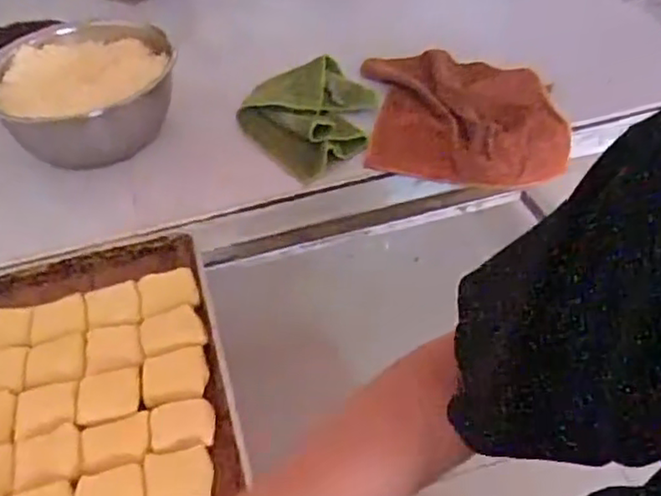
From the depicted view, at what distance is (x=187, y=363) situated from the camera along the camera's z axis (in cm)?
59.6

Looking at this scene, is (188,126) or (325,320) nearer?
(188,126)

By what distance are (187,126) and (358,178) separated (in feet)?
0.82

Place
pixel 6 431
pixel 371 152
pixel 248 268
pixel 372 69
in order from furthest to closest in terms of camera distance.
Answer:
pixel 248 268 → pixel 372 69 → pixel 371 152 → pixel 6 431

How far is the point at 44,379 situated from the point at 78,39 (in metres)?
0.51

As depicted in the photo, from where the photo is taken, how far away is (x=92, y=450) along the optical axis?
542 mm

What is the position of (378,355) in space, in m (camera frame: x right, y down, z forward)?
(0.105, 0.236, 1.511)

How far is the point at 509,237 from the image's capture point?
151.5 cm

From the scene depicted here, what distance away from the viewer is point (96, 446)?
0.54m

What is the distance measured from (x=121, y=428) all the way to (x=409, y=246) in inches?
39.53

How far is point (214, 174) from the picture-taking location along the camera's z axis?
3.014 feet

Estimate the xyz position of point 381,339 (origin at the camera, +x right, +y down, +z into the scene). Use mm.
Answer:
(112, 202, 1519)

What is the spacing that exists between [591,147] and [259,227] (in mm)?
443

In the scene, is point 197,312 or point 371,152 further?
point 371,152

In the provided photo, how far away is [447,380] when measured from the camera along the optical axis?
1.507 feet

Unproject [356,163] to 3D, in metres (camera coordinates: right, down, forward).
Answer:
(0.032, -0.104, 0.819)

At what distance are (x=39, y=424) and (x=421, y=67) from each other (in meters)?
0.66

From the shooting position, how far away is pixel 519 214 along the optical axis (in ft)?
4.90

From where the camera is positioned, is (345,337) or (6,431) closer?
(6,431)

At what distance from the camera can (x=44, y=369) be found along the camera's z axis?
59.7 centimetres

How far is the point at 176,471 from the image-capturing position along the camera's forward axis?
20.80 inches

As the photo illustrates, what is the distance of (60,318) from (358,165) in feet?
1.26

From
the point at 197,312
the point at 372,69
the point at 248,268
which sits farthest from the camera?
the point at 248,268
